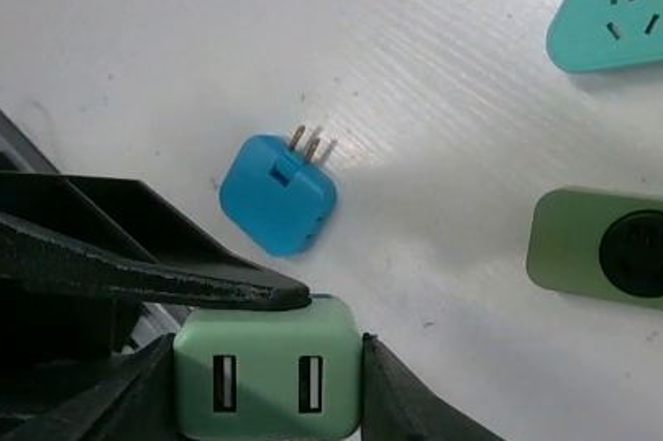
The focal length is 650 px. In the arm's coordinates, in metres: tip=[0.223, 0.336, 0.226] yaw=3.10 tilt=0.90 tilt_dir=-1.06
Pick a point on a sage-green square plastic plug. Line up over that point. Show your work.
Sage-green square plastic plug: at (263, 376)
Where the gripper would land: (269, 350)
Error right in the picture ≈ 0.009 m
Error up in the picture ≈ -0.001 m
Picture right, in the arm's axes = (cos(yaw), sin(yaw)) = (cos(3.10), sin(3.10)) = (-0.999, 0.042)
Picture up, in the arm's axes = (-sin(yaw), cos(yaw)) = (-0.042, -0.999)
Move = error right * picture right + error up * picture up = 0.009 * (-0.999, 0.042) + (-0.001) * (-0.042, -0.999) = (-0.009, 0.001) m
Goal = tip + move = (0.223, 0.336) + (-0.009, 0.001) = (0.214, 0.337) m
Length of the move = sqrt((-0.009)^2 + 0.001^2) = 0.009 m
Lined up already (within 0.02 m)? 0.009 < 0.02, so yes
